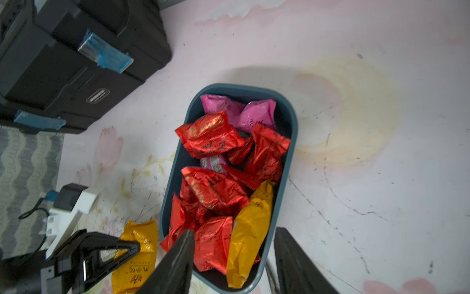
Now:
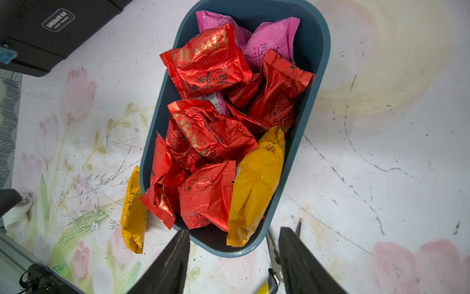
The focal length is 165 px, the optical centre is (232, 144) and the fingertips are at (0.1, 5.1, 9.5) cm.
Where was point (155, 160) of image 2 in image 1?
[172, 216]
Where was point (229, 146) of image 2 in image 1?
[227, 204]
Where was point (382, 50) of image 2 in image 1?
[348, 114]
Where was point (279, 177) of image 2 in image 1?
[267, 228]
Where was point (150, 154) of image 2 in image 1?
[168, 210]
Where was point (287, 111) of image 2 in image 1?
[275, 167]
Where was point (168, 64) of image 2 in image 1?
[181, 135]
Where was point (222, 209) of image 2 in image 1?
[223, 257]
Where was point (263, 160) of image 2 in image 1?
[253, 215]
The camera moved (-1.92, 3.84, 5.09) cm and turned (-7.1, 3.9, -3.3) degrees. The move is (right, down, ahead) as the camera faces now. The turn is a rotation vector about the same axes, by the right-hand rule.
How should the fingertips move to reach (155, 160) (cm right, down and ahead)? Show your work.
Match in image 1: (172, 216)
Lens distortion: small, but non-square pixels can throw off triangulation
Depth ~ 17.3 cm
Right of the camera = (x - centre x) * depth / focal length = (155 - 232) * 17.3 / 165 = -8.1 cm
Down from the camera = (y - centre y) * depth / focal length = (160 - 144) * 17.3 / 165 = 1.7 cm
From the fingertips = (right, down, depth) - fingertips = (-8.1, 1.7, 17.3) - (0.1, 5.1, 9.5) = (-8.2, -3.4, 7.8) cm
Would closing now pinch that exact spot? no
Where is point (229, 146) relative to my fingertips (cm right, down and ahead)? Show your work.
Match in image 1: (227, 204)
Lens distortion: small, but non-square pixels can throw off triangulation
Depth ~ 15.5 cm
Right of the camera = (x - centre x) * depth / focal length = (229 - 232) * 15.5 / 165 = -0.3 cm
Down from the camera = (y - centre y) * depth / focal length = (146 - 144) * 15.5 / 165 = 0.2 cm
From the fingertips = (right, down, depth) - fingertips = (-0.3, 0.2, 15.5) - (0.1, 5.1, 9.5) = (-0.4, -4.9, 6.0) cm
Would closing now pinch that exact spot? no
